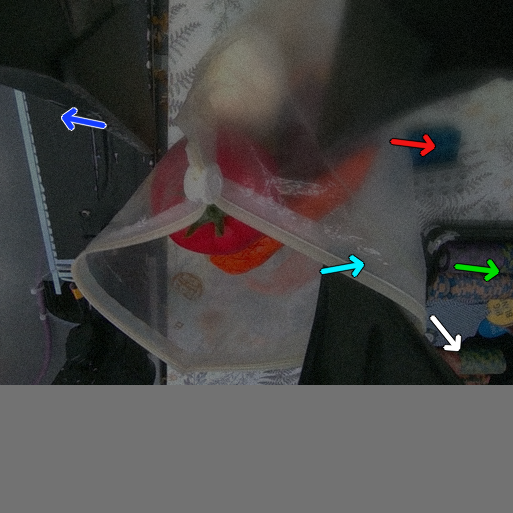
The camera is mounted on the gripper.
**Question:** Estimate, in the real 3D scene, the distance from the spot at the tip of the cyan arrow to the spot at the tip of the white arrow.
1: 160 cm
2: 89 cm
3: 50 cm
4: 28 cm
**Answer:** 3: 50 cm

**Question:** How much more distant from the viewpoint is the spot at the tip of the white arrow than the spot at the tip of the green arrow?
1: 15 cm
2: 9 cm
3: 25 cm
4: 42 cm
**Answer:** 2: 9 cm

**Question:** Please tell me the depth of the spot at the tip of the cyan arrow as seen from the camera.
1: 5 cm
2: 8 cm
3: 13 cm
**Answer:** 3: 13 cm

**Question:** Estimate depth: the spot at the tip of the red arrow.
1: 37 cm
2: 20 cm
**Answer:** 1: 37 cm

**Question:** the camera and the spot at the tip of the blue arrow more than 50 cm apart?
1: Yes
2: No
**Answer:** 2: No

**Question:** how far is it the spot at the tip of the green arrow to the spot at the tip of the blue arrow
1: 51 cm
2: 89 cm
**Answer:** 1: 51 cm

